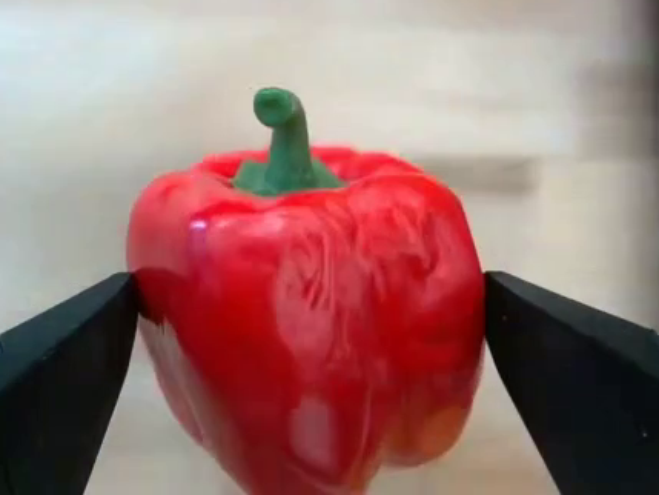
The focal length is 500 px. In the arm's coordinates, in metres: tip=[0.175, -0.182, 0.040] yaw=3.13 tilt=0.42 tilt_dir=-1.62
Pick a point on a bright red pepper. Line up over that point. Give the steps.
Bright red pepper: pixel (307, 349)
Spot straight below the gripper: (325, 304)
Offset right in the picture ≈ -0.006 m
Offset up in the picture ≈ -0.005 m
Picture right, in the arm's axes = (cos(yaw), sin(yaw)) = (cos(3.13), sin(3.13)) = (-1.000, 0.012)
Picture up, in the arm's axes = (-sin(yaw), cos(yaw)) = (-0.012, -1.000)
Move = offset right * picture right + offset up * picture up = -0.006 * (-1.000, 0.012) + (-0.005) * (-0.012, -1.000) = (0.006, 0.005) m
Goal = tip + move = (0.175, -0.182) + (0.006, 0.005) = (0.181, -0.177) m
Length of the move = sqrt(0.006^2 + 0.005^2) = 0.008 m
Lined up already (within 0.02 m)? 0.008 < 0.02, so yes
